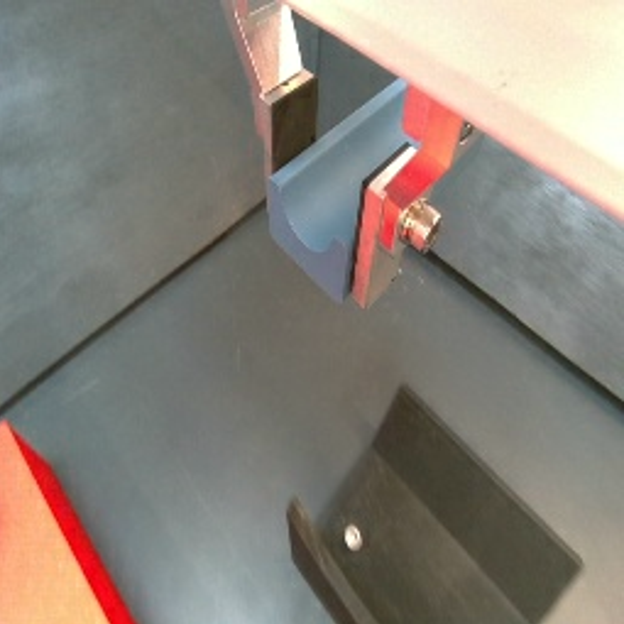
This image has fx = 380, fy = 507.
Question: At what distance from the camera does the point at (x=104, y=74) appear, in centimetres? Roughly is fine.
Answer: Close to 31 cm.

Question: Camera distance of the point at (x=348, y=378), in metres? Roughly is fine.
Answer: About 0.30 m.

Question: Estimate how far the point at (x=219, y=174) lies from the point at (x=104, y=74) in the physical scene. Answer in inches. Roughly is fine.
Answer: Somewhere around 4 in.

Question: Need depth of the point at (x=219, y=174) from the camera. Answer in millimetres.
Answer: 362 mm, roughly.

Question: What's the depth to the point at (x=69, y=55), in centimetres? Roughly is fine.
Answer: Approximately 30 cm.

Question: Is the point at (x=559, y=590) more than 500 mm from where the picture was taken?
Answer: No.

